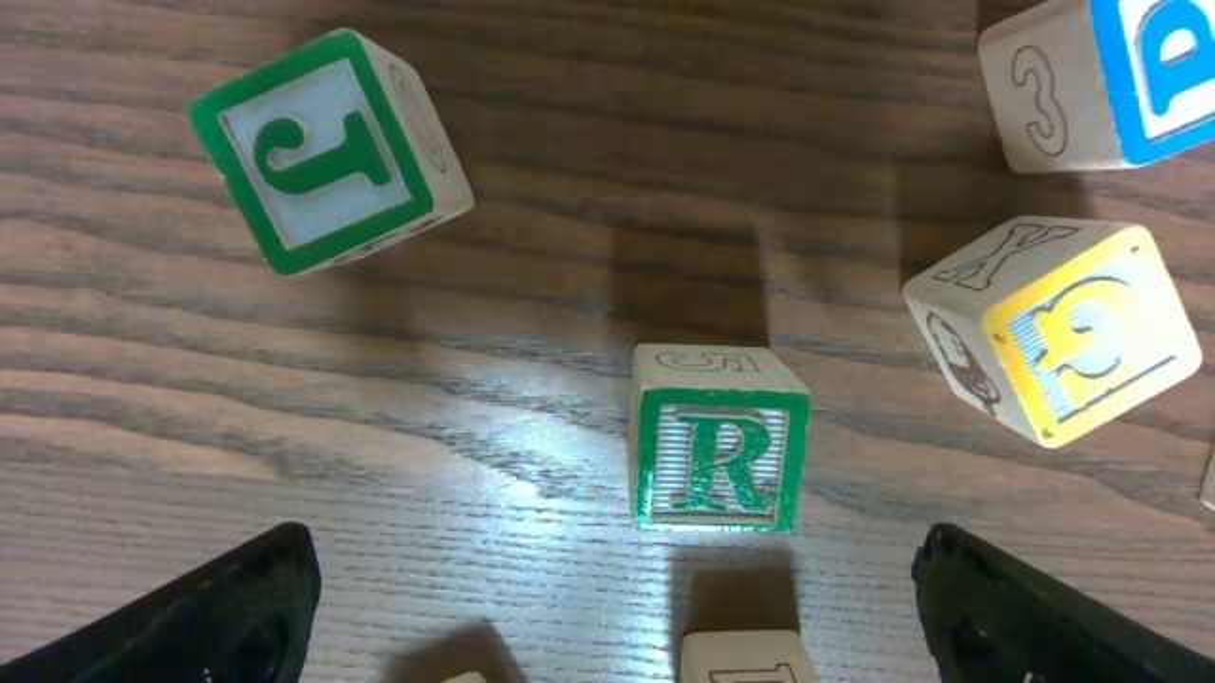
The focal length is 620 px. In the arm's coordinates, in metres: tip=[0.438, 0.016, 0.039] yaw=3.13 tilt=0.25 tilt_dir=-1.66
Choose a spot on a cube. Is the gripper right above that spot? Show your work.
Cube: at (718, 424)
Where the gripper would land: (603, 448)
Gap right in the image ≈ 0.020 m
Gap up in the image ≈ 0.017 m
Image right, in the arm's axes = (cos(yaw), sin(yaw)) = (cos(3.13), sin(3.13)) = (-1.000, 0.012)
Image up, in the arm's axes = (-sin(yaw), cos(yaw)) = (-0.012, -1.000)
Move = gap right × image right + gap up × image up = 0.020 × (-1.000, 0.012) + 0.017 × (-0.012, -1.000) = (-0.020, -0.017) m
Target = tip + move = (0.438, 0.016) + (-0.020, -0.017) = (0.418, -0.001) m
Distance to move = √((-0.020)² + (-0.017)²) = 0.026 m
Lined up (within 0.02 m)? 0.026 ≥ 0.02, so no
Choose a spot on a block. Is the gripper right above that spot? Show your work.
Block: at (1048, 313)
Where the gripper would land: (603, 448)
Gap right in the image ≈ 0.075 m
Gap up in the image ≈ 0.037 m
Image right, in the arm's axes = (cos(yaw), sin(yaw)) = (cos(3.13), sin(3.13)) = (-1.000, 0.012)
Image up, in the arm's axes = (-sin(yaw), cos(yaw)) = (-0.012, -1.000)
Move = gap right × image right + gap up × image up = 0.075 × (-1.000, 0.012) + 0.037 × (-0.012, -1.000) = (-0.075, -0.036) m
Target = tip + move = (0.438, 0.016) + (-0.075, -0.036) = (0.363, -0.020) m
Distance to move = √((-0.075)² + (-0.036)²) = 0.083 m
Lined up (within 0.02 m)? 0.083 ≥ 0.02, so no
